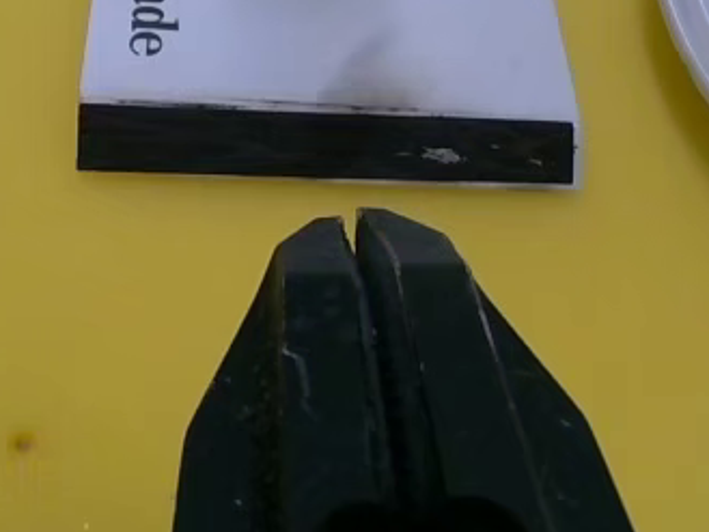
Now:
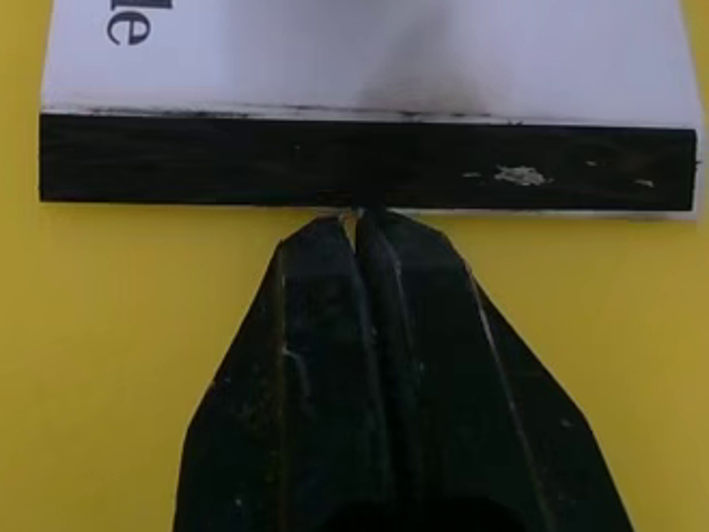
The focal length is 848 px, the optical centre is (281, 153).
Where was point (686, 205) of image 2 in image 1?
[568, 179]
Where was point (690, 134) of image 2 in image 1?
[568, 125]
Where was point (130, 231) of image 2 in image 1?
[150, 192]
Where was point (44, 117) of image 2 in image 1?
[82, 106]
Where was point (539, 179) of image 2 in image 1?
[456, 158]
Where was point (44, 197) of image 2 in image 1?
[80, 166]
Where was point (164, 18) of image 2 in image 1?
[173, 37]
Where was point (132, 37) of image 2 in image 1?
[148, 50]
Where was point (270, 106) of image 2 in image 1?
[253, 99]
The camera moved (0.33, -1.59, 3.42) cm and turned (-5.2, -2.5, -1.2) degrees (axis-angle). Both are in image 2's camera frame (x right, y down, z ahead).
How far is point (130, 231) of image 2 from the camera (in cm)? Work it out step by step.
Same point in image 1: (150, 192)
Lens distortion: small
Corrected for the turn = (150, 192) rotated by (5.2, 2.5, 1.2) degrees = (188, 113)
Disparity in y = 113 − 231 = -118 px
Pixels from centre = 113 − 153 = -40 px
Depth = (focal length × move down − pixels from centre × move ahead) / disparity = (848 × (-1.59) − (-40) × 3.42) / (-118) = (-1348.32 − (-136.8)) / (-118) = -1211.52 / (-118) = 10.3 cm
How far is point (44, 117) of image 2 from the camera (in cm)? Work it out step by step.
Same point in image 1: (82, 106)
Lens distortion: small
Corrected for the turn = (82, 106) rotated by (5.2, 2.5, 1.2) degrees = (121, 25)
Disparity in y = 25 − 117 = -92 px
Pixels from centre = 25 − 153 = -128 px
Depth = (focal length × move down − pixels from centre × move ahead) / disparity = (848 × (-1.59) − (-128) × 3.42) / (-92) = (-1348.32 − (-437.76)) / (-92) = -910.56 / (-92) = 9.9 cm
